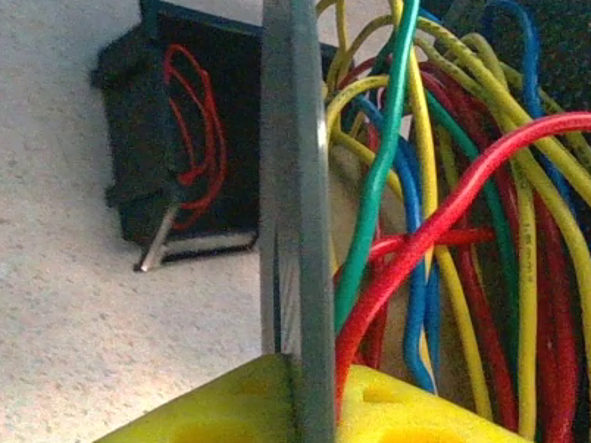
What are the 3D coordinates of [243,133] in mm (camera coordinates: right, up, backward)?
(-43, 74, -474)

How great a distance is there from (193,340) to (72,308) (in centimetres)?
10.2

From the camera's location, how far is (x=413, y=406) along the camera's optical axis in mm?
76

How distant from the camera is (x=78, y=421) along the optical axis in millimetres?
377

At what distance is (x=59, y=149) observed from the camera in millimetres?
398

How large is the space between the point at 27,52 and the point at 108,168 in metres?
0.10

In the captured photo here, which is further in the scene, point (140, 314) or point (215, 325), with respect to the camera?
point (215, 325)

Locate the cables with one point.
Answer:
[481, 306]

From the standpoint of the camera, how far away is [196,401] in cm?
7.8

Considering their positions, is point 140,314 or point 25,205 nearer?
point 25,205

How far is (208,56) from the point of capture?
1.506 feet

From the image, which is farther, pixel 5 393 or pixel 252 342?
pixel 252 342

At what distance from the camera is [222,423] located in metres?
0.07

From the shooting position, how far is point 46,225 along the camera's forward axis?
0.38 metres

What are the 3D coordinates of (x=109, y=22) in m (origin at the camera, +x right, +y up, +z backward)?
(-0.147, 0.157, -0.446)

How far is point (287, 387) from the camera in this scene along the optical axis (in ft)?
0.27

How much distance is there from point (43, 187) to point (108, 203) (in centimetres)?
4.7

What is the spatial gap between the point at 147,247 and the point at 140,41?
0.14 meters
